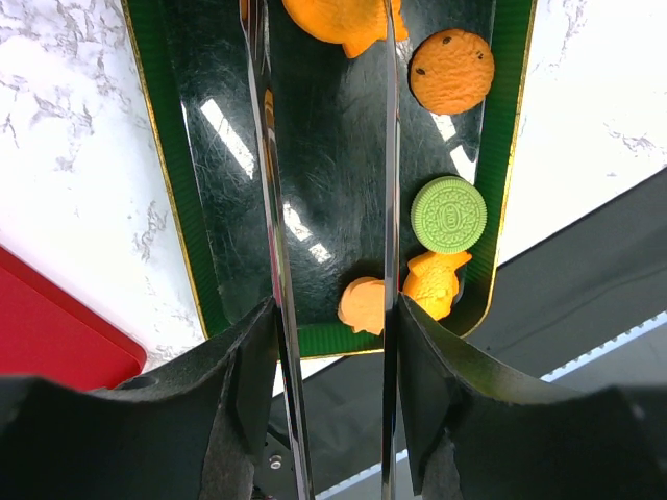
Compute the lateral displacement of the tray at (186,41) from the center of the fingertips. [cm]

Left by 7.2 centimetres

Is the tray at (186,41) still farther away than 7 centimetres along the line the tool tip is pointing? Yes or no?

Yes

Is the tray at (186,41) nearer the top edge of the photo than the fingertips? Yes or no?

Yes

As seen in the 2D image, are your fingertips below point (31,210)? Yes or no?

Yes

